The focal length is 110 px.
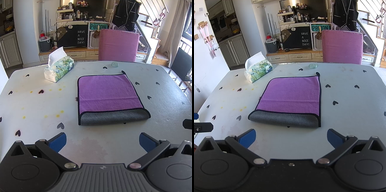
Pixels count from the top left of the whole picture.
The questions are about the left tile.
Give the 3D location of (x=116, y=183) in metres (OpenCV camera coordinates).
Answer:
(0.010, 0.043, 0.041)

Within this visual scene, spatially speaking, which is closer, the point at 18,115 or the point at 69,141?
the point at 69,141

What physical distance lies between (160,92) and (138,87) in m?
0.15

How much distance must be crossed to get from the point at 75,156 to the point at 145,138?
0.912 feet

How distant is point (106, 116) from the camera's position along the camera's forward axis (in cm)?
41.3

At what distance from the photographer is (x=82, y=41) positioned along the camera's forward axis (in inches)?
79.16

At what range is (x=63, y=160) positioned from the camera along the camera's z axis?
6.3 centimetres

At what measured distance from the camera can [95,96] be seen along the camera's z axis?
1.640ft

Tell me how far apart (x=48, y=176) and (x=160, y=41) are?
342.0 centimetres

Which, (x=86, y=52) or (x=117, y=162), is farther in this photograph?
(x=86, y=52)

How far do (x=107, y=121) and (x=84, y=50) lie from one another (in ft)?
6.51

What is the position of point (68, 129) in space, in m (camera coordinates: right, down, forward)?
(-0.101, 0.120, 0.382)

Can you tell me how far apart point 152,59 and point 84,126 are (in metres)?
2.66

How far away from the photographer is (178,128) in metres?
0.40

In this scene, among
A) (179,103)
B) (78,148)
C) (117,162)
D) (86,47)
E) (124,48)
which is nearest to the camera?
(117,162)

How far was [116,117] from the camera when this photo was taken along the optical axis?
16.24 inches

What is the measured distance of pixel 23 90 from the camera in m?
0.51

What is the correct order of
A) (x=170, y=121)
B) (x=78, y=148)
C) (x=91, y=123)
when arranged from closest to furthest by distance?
(x=78, y=148)
(x=91, y=123)
(x=170, y=121)

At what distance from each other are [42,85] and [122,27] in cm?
191.5

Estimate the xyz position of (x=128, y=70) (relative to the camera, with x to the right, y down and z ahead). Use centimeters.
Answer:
(20.9, -16.5, 68.6)

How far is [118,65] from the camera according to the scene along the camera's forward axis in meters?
0.71

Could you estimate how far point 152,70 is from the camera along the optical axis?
2.390 ft

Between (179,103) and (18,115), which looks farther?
(179,103)
